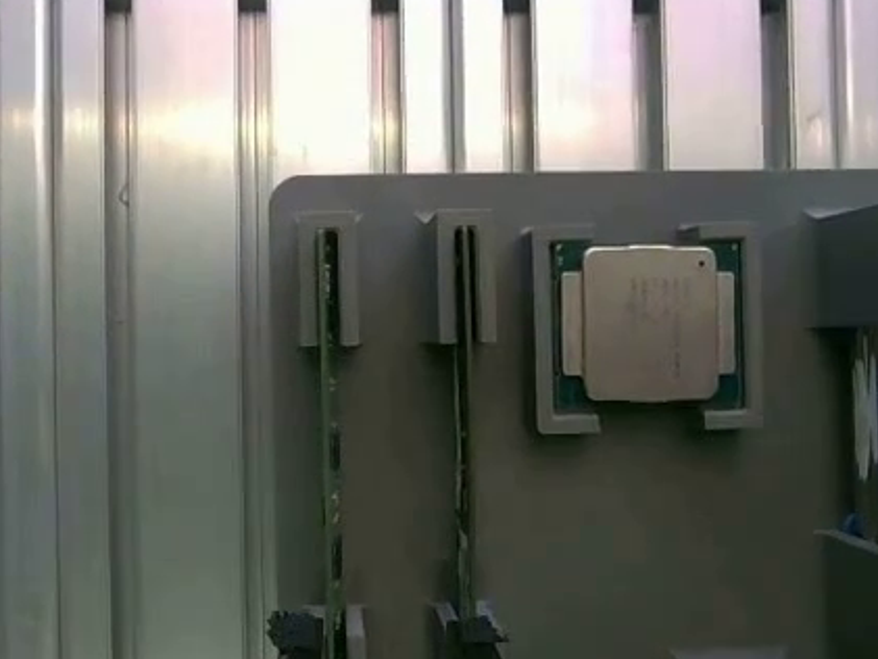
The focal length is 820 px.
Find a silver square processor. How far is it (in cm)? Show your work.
Pixel: (649, 305)
Edges: (564, 324), (718, 324)
Apparent span = 718 - 564 = 154 px
Actual span ~ 4.3 cm
Depth = focal length * actual span / apparent span = 820 * 4.3 / 154 = 22.9 cm
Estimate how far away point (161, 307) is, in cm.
24.3
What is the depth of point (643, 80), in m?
0.250
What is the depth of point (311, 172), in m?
0.245
